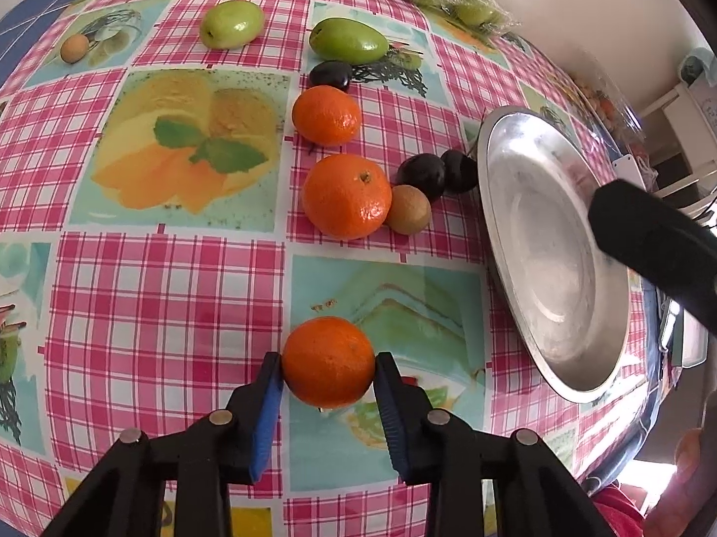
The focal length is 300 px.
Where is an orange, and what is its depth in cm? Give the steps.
Location: (328, 355)
Edges: (282, 362), (374, 362)
Size in pixels = 374 - 282 = 92 px
Actual size ~ 3.5 cm
Distance = focal length * actual size / size in pixels = 300 * 3.5 / 92 = 11.4 cm
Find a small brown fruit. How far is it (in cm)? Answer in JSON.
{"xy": [407, 217], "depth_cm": 13.9}
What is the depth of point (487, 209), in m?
0.137
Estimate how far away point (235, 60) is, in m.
0.157
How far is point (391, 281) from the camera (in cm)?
15.2
